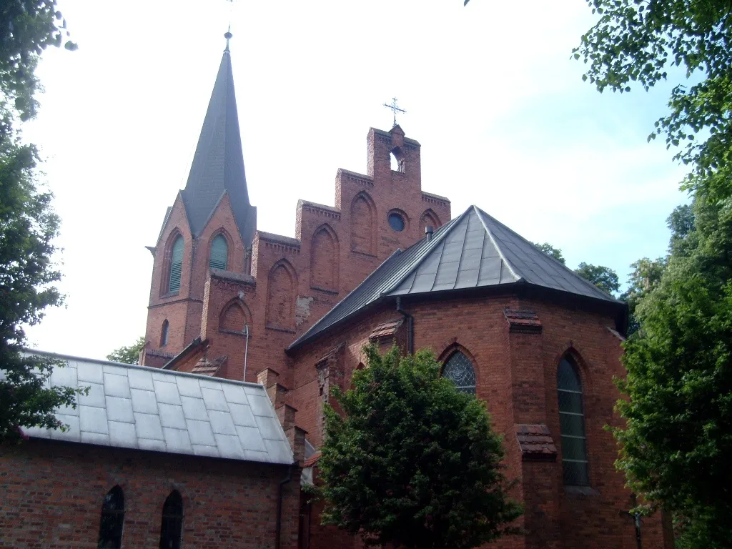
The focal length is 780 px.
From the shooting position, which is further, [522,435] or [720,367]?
[522,435]

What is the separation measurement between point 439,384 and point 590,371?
5631 millimetres

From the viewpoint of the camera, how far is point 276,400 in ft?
64.3

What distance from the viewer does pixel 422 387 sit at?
15.0 meters

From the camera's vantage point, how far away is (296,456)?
58.0 ft

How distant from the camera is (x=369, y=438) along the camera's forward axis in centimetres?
1443

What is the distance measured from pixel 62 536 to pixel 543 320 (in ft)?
37.7

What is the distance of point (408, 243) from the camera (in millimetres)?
28531

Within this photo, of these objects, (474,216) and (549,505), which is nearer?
(549,505)

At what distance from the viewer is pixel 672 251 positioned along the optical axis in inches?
1168

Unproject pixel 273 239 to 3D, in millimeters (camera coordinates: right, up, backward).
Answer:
(-3166, 1210, -26734)

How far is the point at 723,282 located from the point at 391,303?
37.4 feet

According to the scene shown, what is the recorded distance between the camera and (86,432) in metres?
15.9

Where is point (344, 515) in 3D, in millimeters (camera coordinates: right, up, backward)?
(-388, -4421, -14367)

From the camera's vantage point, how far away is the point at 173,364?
28.2 metres

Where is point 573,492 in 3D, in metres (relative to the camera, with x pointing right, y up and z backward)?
(4.62, -4.86, -17.41)

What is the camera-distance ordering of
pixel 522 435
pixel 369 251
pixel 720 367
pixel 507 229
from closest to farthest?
pixel 720 367, pixel 522 435, pixel 507 229, pixel 369 251

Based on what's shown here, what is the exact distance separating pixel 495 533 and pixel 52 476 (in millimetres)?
8511

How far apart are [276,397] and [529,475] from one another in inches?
265

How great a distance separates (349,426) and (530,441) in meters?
4.20

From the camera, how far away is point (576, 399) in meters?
18.8

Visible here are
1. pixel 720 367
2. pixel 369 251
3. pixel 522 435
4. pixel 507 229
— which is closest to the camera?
pixel 720 367
